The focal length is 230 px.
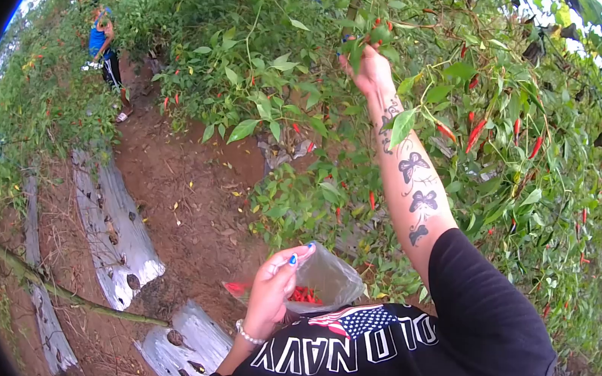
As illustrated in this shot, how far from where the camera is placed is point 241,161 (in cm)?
175.9

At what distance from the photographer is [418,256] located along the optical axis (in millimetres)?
258

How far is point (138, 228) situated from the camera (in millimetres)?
1308

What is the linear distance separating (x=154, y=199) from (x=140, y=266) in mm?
599

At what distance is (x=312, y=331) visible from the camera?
0.254 m

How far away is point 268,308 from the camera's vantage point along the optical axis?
286 mm

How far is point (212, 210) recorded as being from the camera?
5.271 ft

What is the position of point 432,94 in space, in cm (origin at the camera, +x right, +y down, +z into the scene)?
(13.9, -10.2, 20.4)

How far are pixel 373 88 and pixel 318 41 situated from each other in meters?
0.533

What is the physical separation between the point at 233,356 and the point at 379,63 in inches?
20.87

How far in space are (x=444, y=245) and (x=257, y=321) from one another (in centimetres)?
26.4

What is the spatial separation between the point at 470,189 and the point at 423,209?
0.253 meters

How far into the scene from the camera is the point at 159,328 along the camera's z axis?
0.953 meters

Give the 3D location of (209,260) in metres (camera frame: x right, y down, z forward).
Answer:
(-0.611, 0.471, 1.382)

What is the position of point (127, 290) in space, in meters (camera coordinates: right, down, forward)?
(-1.114, 0.628, 1.037)

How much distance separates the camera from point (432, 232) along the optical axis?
0.818 feet

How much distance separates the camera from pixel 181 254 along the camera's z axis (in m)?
1.335

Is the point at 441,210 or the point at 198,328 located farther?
the point at 198,328

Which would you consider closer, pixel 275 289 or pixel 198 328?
pixel 275 289

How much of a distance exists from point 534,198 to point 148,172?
2.302 metres
